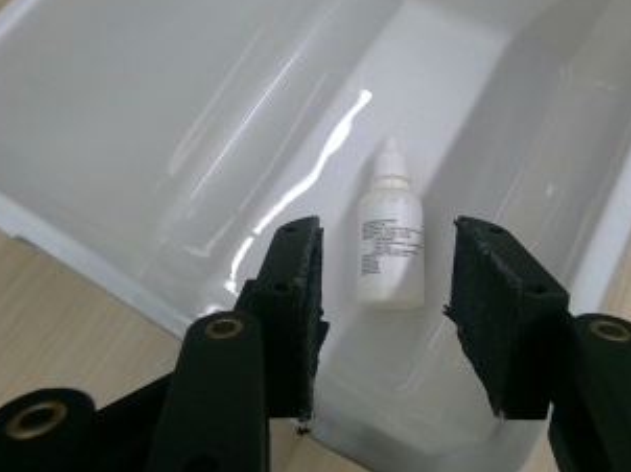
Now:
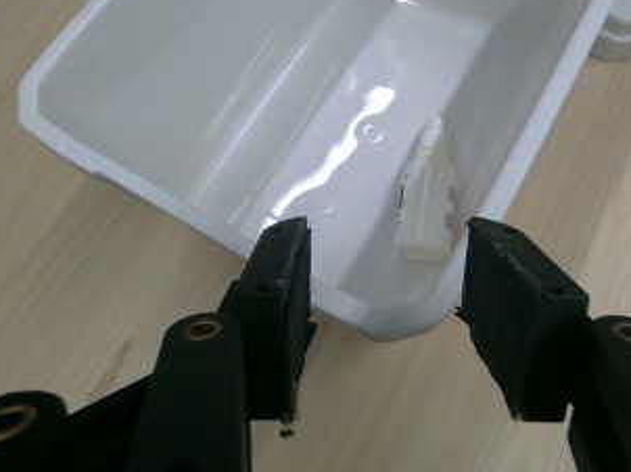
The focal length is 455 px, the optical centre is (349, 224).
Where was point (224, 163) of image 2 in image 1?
[201, 189]
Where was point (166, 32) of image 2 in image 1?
[127, 35]
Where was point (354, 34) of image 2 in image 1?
[354, 40]
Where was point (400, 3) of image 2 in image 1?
[407, 6]
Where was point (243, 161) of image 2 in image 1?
[223, 187]
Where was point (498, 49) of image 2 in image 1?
[518, 62]
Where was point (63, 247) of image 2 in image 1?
[4, 287]
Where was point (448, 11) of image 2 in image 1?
[461, 17]
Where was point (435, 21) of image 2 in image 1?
[447, 28]
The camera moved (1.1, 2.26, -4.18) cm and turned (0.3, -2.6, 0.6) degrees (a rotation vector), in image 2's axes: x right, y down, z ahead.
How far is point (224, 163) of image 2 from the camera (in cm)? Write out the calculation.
In image 1: (201, 189)
Lens distortion: small
With the camera's turn undone = (201, 189) rotated by (-0.3, 2.6, -0.6) degrees = (223, 193)
Shift in y = 193 − 163 = 30 px
Pixels from centre = 193 − 224 = -31 px
Depth = (focal length × move down − pixels from centre × move ahead) ÷ shift = (455 × 2.26 − (-31) × (-4.18)) ÷ 30 = (1028.3 − 129.58) ÷ 30 = 898.72 ÷ 30 = 30.0 cm
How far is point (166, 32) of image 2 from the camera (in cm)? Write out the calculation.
In image 1: (127, 35)
Lens distortion: small
With the camera's turn undone = (127, 35) rotated by (-0.3, 2.6, -0.6) degrees = (151, 44)
Shift in x = 151 − 166 = -15 px
Pixels from centre = 151 − 349 = -198 px
Depth = (focal length × move right − pixels from centre × move ahead) ÷ shift = (455 × 1.1 − (-198) × (-4.18)) ÷ (-15) = (500.5 − 827.64) ÷ (-15) = -327.14 ÷ (-15) = 21.8 cm
